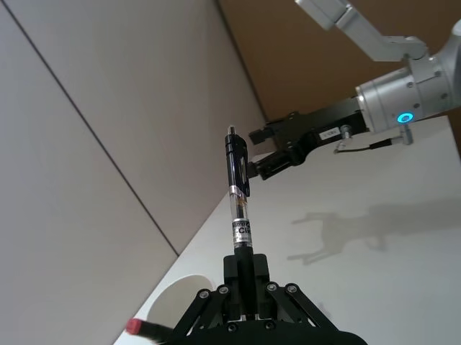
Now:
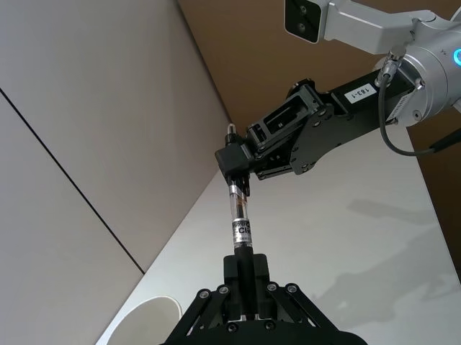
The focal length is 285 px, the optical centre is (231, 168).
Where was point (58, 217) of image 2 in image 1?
[105, 199]
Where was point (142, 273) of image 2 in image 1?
[177, 255]
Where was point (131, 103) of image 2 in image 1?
[170, 95]
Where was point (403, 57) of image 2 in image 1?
moved
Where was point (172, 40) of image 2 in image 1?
[209, 34]
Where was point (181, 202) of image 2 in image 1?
[214, 191]
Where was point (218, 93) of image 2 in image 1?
[252, 85]
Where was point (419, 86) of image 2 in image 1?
moved
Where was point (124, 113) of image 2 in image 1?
[164, 105]
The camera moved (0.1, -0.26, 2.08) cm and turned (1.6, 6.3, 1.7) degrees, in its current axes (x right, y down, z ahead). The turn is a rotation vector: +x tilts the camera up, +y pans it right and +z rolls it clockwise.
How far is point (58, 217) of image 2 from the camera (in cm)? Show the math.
Same point in image 1: (105, 199)
Lens distortion: small
Corrected for the turn = (105, 199) rotated by (-1.6, -6.3, -1.7) degrees = (66, 214)
Parallax in x = 66 - 58 = 8 px, too small to triangulate
Depth ~ 44.2 cm
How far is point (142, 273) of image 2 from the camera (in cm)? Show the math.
Same point in image 1: (177, 255)
Lens distortion: small
Corrected for the turn = (177, 255) rotated by (-1.6, -6.3, -1.7) degrees = (146, 268)
Parallax in y = 268 - 273 = -5 px, too small to triangulate
Depth ~ 55.8 cm
